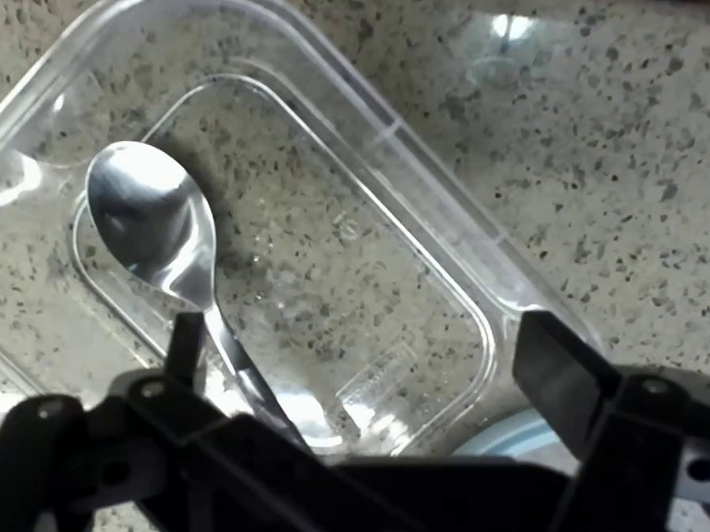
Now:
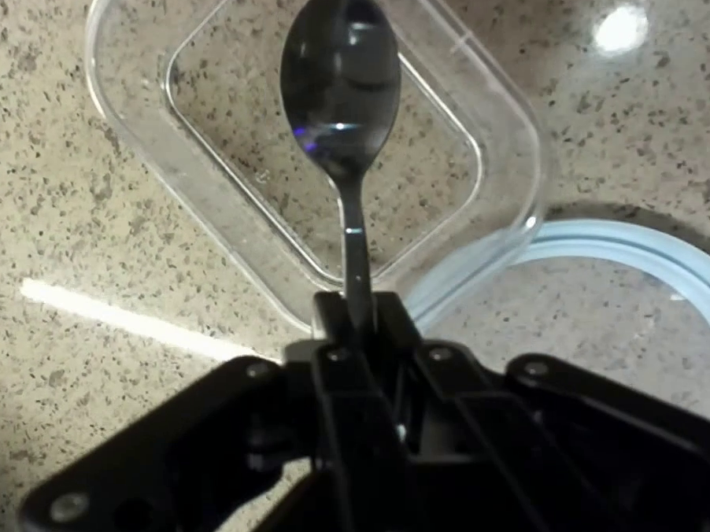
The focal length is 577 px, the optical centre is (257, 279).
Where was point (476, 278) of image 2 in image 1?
hidden
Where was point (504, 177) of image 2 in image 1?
[495, 349]
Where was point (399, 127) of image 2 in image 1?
[357, 304]
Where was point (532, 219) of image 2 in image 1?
hidden
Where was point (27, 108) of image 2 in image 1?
out of view
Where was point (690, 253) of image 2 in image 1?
out of view
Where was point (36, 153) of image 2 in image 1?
out of view
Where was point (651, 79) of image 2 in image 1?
[656, 215]
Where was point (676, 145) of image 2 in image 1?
[695, 289]
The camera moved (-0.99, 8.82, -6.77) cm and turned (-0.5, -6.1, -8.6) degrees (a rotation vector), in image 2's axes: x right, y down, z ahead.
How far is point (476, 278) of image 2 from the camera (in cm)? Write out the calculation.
Match in image 1: hidden, so can't triangulate
Depth by eye ≈ 28.0 cm
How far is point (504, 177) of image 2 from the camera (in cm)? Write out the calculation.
Match in image 1: (495, 349)
Lens distortion: small
With the camera's turn undone = (495, 349) rotated by (0.5, 6.1, 8.6) degrees = (556, 389)
Disparity in y = 389 - 177 = 212 px
Pixels from centre = 389 - 279 = 110 px
Depth = (focal length · move down - pixels from centre · move ahead) / disparity = (577 · 8.82 - 110 · (-6.77)) / 212 = (5089.14 - (-744.7)) / 212 = 5833.84 / 212 = 27.5 cm
